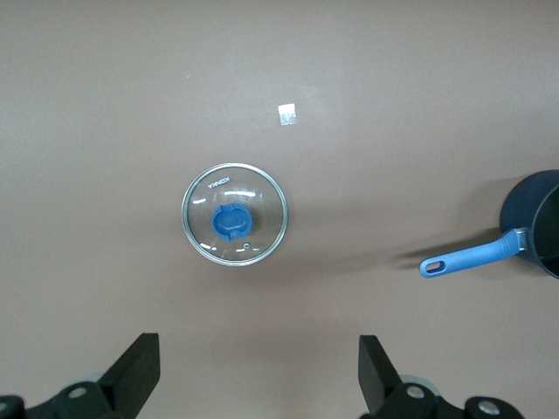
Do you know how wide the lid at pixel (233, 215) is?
Around 17.0 cm.

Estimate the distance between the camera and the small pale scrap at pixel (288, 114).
Around 52.7 cm.

